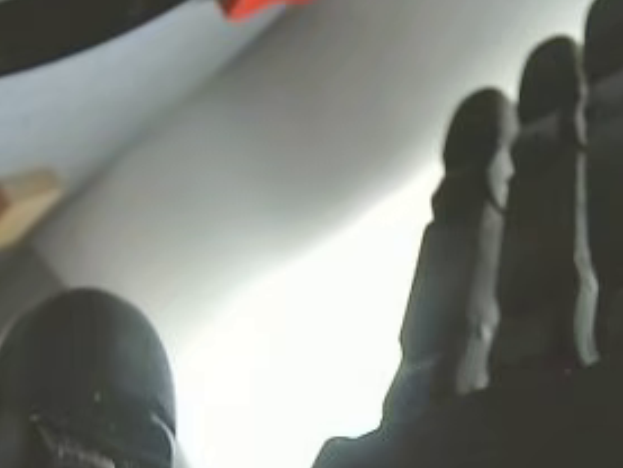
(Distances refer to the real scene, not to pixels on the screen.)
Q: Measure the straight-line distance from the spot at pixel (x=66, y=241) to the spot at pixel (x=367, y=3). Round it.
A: Roughly 0.25 m in a straight line.
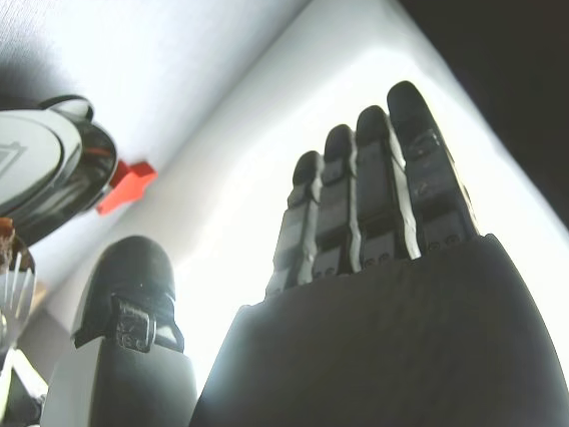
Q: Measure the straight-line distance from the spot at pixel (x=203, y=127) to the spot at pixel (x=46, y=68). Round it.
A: Roughly 0.17 m in a straight line.
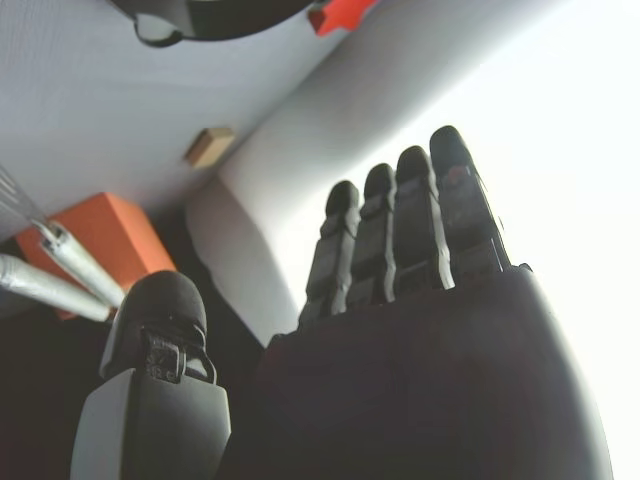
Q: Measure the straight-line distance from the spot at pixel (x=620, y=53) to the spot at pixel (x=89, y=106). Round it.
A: Roughly 0.38 m in a straight line.
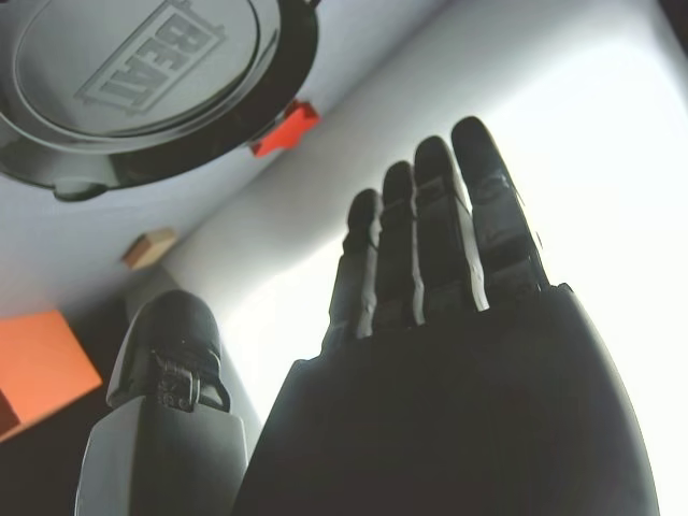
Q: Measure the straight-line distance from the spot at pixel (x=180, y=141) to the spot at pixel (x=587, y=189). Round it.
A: Roughly 0.30 m in a straight line.
